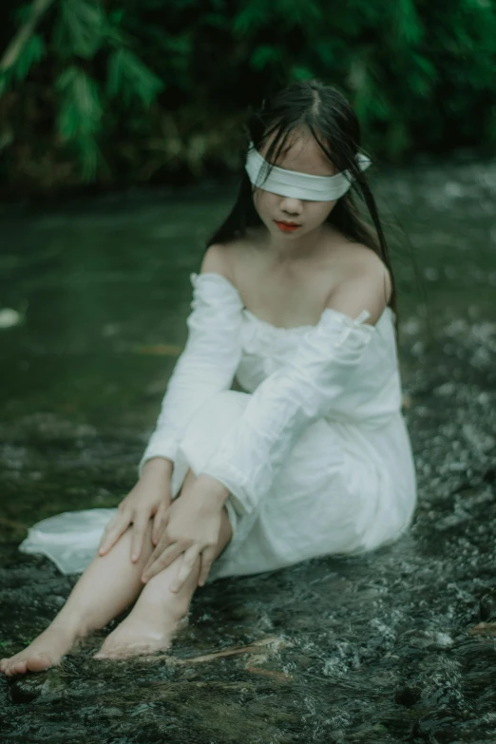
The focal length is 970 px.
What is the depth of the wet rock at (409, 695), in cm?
171.9
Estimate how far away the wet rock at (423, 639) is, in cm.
197.3
